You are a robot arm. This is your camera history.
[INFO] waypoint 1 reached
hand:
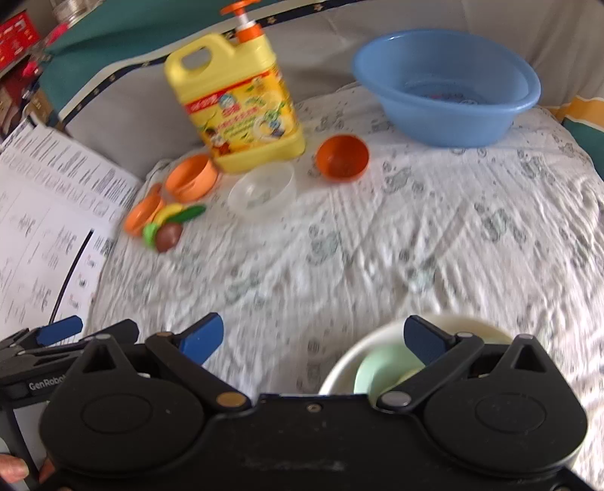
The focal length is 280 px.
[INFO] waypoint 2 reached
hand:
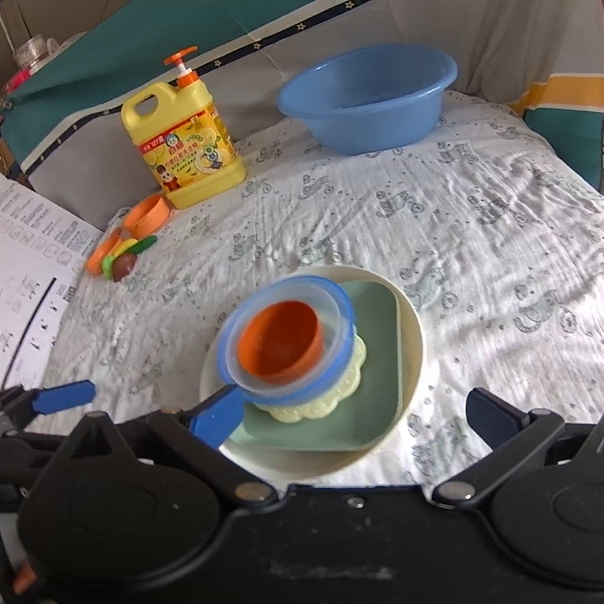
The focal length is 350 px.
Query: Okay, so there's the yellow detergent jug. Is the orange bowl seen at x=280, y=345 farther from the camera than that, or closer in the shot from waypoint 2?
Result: closer
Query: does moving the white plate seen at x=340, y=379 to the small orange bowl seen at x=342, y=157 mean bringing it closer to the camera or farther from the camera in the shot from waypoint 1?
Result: farther
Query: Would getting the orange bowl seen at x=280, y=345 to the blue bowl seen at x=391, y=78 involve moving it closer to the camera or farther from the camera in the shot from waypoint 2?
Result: farther
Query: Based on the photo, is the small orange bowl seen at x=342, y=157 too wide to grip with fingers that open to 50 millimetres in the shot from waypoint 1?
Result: yes
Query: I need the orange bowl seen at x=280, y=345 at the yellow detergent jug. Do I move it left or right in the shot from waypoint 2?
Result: left
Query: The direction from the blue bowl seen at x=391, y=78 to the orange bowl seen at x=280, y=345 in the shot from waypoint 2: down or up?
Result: down
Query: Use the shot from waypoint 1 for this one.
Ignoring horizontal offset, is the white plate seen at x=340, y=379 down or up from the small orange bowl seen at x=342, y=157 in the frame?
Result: down
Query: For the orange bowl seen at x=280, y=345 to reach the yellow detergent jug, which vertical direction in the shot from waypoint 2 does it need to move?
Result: up
